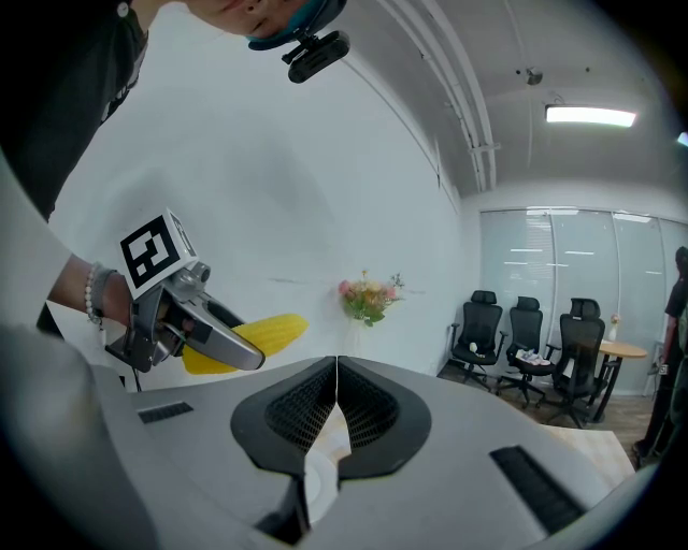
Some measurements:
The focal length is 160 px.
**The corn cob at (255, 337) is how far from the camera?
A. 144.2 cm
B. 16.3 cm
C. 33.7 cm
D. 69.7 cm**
B

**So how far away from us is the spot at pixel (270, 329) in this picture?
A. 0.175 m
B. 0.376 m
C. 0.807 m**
A

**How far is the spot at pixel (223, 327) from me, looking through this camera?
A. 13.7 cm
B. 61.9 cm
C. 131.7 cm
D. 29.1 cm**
A

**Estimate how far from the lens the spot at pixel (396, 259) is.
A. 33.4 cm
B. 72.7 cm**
B

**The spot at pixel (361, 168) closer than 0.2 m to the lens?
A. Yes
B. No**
B

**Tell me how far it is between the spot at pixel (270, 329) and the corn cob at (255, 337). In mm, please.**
20 mm

